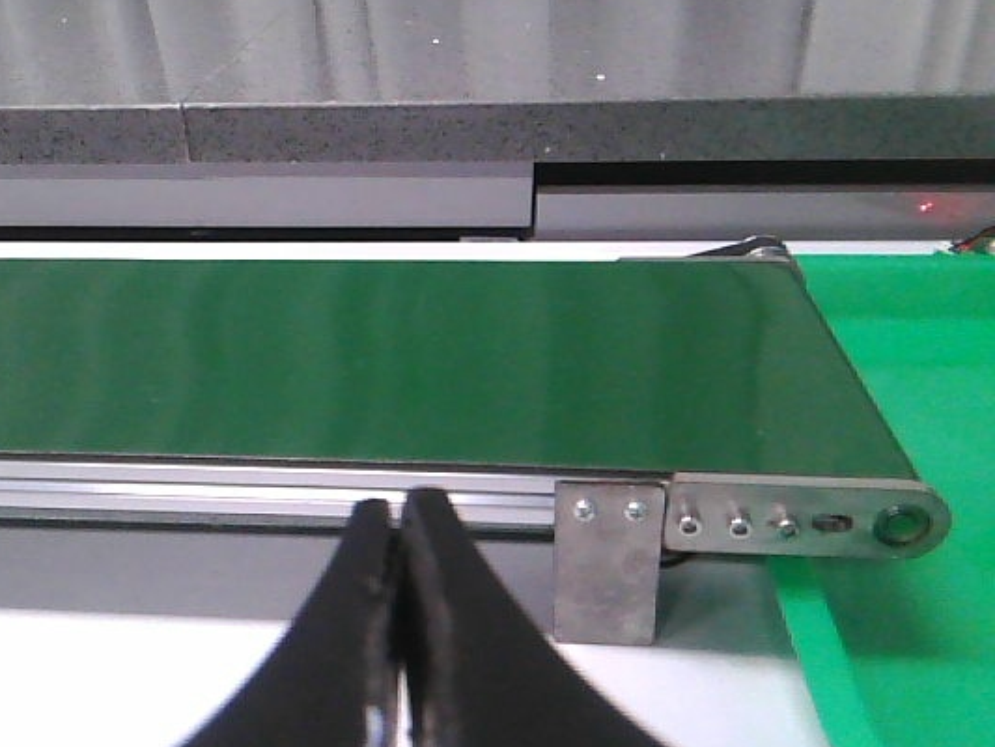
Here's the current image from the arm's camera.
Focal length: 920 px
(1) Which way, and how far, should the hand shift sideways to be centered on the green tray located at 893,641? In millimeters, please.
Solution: 163 mm to the right.
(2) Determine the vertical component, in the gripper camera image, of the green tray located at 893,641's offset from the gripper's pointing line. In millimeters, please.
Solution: 140 mm down.
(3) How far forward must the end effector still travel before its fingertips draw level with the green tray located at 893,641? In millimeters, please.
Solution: Approximately 154 mm.
